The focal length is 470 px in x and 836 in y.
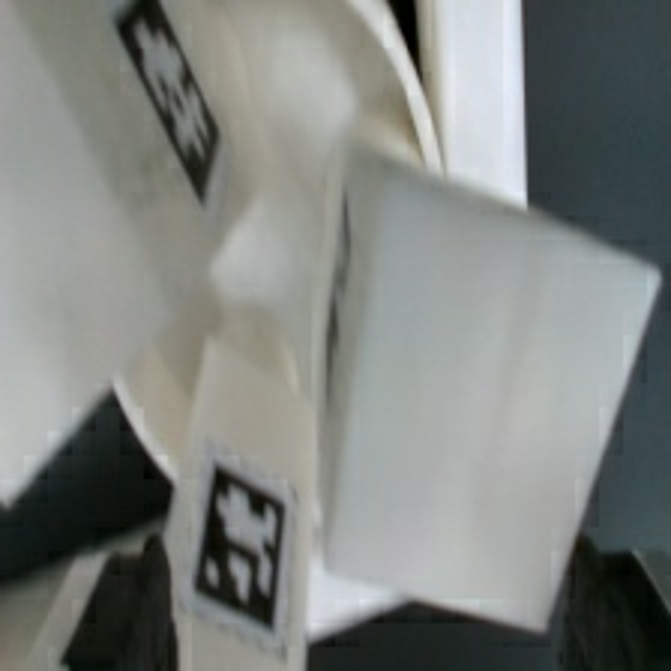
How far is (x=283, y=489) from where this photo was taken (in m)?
0.14

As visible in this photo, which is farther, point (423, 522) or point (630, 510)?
point (630, 510)

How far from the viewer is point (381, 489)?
0.07 metres

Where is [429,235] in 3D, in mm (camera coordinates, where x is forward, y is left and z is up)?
(60, -11, 7)

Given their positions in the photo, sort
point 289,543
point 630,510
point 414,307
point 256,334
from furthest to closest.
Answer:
point 630,510 > point 256,334 > point 289,543 > point 414,307

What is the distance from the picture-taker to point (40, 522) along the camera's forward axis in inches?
7.59

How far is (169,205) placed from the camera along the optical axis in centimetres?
7.7

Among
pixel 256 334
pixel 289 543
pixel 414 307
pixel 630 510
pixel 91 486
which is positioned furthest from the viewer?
pixel 630 510

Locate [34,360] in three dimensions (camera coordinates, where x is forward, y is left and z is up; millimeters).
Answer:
(71, 46, -3)

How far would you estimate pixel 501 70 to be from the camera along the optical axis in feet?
0.39

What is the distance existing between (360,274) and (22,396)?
53mm

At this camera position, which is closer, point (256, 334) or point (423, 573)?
point (423, 573)

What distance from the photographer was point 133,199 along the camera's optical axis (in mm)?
69

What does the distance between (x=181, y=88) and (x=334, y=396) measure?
4.6 centimetres

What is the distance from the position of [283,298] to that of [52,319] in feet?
0.31

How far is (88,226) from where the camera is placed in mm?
66

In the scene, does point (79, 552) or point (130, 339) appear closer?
point (130, 339)

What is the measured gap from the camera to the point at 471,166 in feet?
0.42

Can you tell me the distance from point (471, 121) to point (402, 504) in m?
0.07

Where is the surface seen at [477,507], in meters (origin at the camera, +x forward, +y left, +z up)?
(0.073, -0.021, -0.015)

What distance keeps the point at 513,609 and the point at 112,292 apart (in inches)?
2.74

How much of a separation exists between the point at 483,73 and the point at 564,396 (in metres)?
0.07

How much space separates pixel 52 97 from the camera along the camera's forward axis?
2.41 inches
